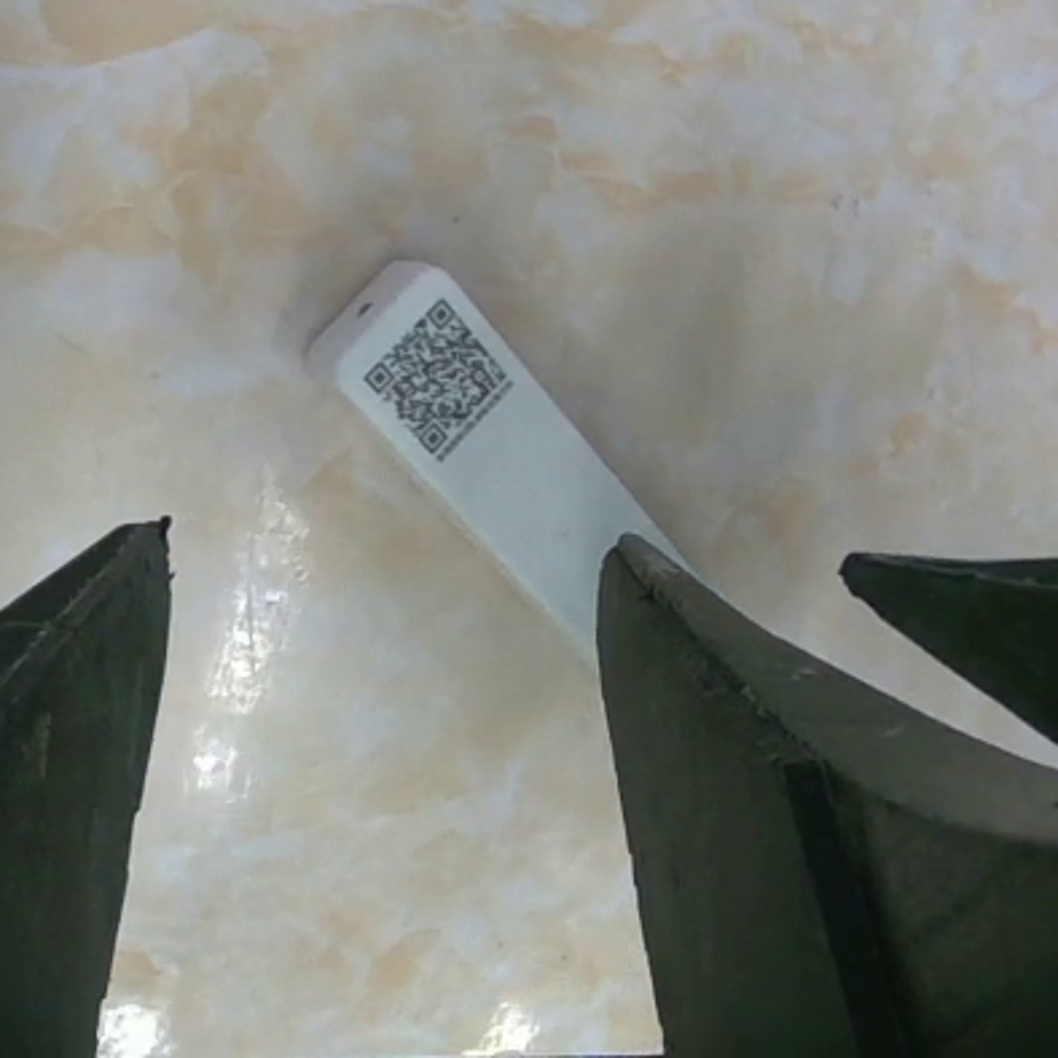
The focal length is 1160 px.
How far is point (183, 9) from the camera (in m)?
0.241
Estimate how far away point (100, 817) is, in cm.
11.6
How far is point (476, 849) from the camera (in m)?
0.317
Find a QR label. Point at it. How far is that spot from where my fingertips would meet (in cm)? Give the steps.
Where the fingertips would meet: pixel (373, 565), depth ≈ 14.9 cm
QR label: pixel (436, 374), depth ≈ 26.1 cm
Forward = object depth - fingertip depth = 26.1 - 14.9 = 11.2 cm
Right of the fingertips ≈ 1.4 cm
Down from the fingertips ≈ -2.8 cm
Distance = sqrt(forward^2 + right^2 + down^2) = sqrt(11.2^2 + 1.4^2 + (-2.8)^2) = 11.6 cm
